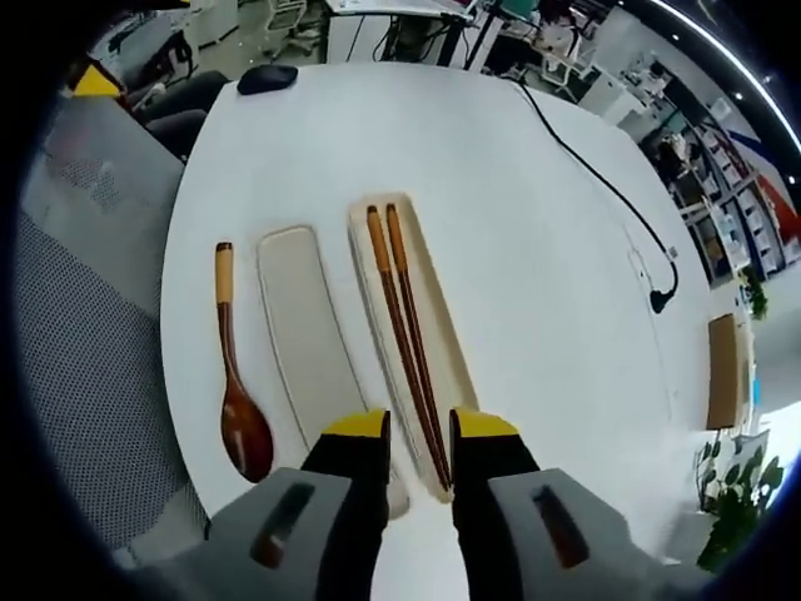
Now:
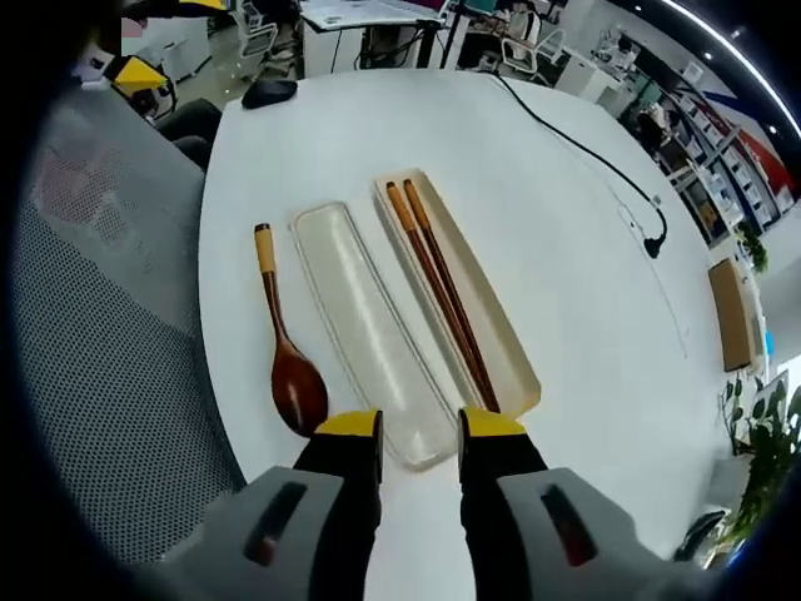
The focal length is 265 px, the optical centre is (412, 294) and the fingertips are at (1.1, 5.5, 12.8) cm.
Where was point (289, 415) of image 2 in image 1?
[235, 457]
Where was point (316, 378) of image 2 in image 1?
[262, 424]
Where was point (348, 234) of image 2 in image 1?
[313, 266]
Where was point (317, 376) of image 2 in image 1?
[263, 422]
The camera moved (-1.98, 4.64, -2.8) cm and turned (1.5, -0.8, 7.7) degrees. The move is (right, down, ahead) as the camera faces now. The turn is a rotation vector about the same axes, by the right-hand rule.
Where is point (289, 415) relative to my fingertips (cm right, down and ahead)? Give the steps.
In image 1: (235, 457)
Lens distortion: too large to triangulate
Depth ≈ 15.0 cm
Right of the camera ≈ -8.2 cm
Down from the camera ≈ 8.1 cm
From the fingertips = (right, down, depth) - fingertips = (-8.2, 8.1, 15.0) - (1.1, 5.5, 12.8) = (-9.3, 2.6, 2.2) cm
Between the fingers? no
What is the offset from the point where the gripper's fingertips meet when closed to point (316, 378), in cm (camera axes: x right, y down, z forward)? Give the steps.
In image 1: (262, 424)
Lens distortion: too large to triangulate
Depth ≈ 16.8 cm
Right of the camera ≈ -6.7 cm
Down from the camera ≈ 5.8 cm
From the fingertips = (right, down, depth) - fingertips = (-6.7, 5.8, 16.8) - (1.1, 5.5, 12.8) = (-7.8, 0.3, 4.0) cm
Between the fingers? no
